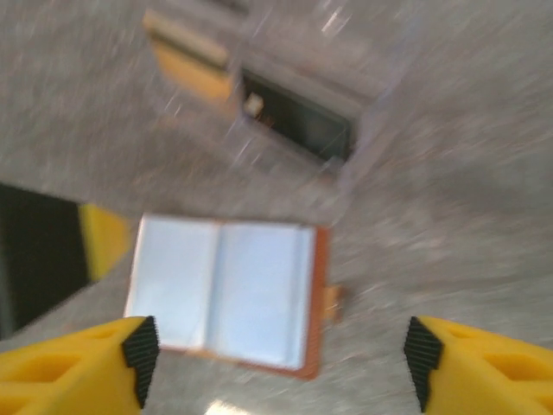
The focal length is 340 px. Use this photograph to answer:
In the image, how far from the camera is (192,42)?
9.04 inches

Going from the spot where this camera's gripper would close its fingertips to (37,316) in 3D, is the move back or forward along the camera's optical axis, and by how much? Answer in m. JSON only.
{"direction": "forward", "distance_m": 0.037}

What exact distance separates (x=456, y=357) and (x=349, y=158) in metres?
0.145

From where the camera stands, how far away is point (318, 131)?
199mm

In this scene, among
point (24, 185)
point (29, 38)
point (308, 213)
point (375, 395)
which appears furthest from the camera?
point (29, 38)

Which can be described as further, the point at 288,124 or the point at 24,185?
the point at 24,185

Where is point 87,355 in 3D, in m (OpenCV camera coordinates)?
(-0.039, 0.031, 0.069)

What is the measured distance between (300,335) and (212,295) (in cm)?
7.2

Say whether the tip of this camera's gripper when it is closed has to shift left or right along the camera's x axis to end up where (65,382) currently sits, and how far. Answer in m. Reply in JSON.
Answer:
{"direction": "left", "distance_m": 0.039}

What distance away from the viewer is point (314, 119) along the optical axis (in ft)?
0.641

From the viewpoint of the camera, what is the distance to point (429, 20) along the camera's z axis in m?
0.256

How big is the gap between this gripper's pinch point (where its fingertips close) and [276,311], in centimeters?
14.6

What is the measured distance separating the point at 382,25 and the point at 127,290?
301mm

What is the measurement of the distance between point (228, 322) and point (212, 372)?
0.139ft

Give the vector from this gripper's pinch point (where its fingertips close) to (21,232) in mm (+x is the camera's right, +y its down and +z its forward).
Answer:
(-100, -25, 35)

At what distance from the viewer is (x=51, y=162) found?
14.05 inches

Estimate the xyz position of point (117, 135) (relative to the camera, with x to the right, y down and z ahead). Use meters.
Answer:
(-0.161, -0.069, 0.334)

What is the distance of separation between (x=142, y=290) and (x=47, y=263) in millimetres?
148

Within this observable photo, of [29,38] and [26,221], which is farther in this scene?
[29,38]

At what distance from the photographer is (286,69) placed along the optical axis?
8.05 inches

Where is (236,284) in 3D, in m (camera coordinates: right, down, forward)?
(-0.032, 0.058, 0.249)

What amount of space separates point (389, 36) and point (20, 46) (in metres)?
0.451

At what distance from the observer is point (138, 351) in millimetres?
87

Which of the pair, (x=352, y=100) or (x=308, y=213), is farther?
(x=308, y=213)

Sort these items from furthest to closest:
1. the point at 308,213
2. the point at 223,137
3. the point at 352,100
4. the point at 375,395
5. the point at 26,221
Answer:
the point at 223,137 > the point at 308,213 > the point at 375,395 > the point at 352,100 > the point at 26,221

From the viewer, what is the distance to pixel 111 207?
317mm

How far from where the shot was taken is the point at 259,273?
0.245m
